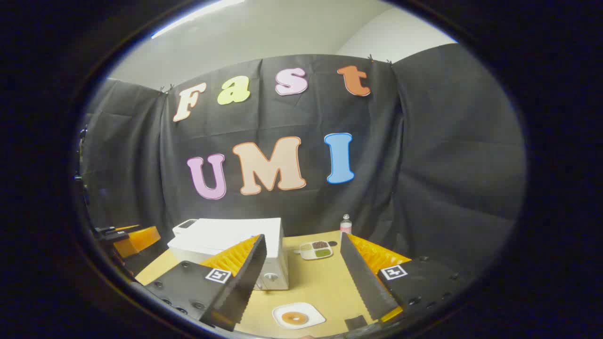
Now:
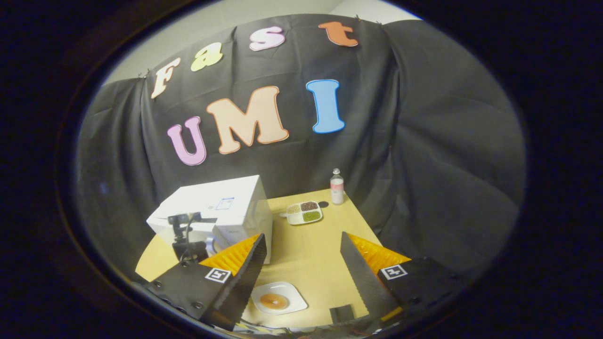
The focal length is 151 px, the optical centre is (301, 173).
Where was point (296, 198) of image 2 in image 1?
[308, 238]
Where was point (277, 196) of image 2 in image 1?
[292, 235]
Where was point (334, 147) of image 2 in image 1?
[344, 195]
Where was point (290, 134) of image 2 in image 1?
[307, 183]
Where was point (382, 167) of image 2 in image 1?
[385, 210]
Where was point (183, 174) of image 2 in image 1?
[200, 207]
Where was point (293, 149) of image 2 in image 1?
[308, 196]
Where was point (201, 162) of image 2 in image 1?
[219, 198]
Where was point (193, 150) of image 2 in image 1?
[213, 186]
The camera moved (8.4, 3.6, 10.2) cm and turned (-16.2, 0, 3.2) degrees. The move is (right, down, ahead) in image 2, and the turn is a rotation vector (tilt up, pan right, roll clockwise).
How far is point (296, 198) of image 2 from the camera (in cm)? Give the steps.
In image 1: (308, 238)
Lens distortion: too large to triangulate
Estimated depth ≈ 82.9 cm
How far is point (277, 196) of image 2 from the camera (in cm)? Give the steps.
In image 1: (292, 235)
Lens distortion: too large to triangulate
Estimated depth ≈ 85.2 cm
